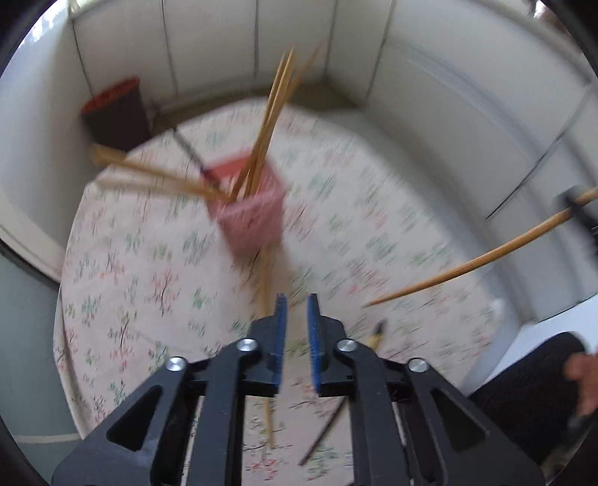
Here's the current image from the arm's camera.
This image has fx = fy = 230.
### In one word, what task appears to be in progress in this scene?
Tidying.

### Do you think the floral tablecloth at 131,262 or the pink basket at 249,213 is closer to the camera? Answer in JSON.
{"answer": "pink basket"}

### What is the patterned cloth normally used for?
Covering a table.

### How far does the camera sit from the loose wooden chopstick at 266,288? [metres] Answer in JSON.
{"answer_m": 0.266}

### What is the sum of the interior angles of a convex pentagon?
The interior angles of a convex pentagon sum to 540 degrees.

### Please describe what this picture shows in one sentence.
A dark two-fingered gripper is positioned above a table with a floral cloth, on which thin sticks lie around and stand inside a pink container.

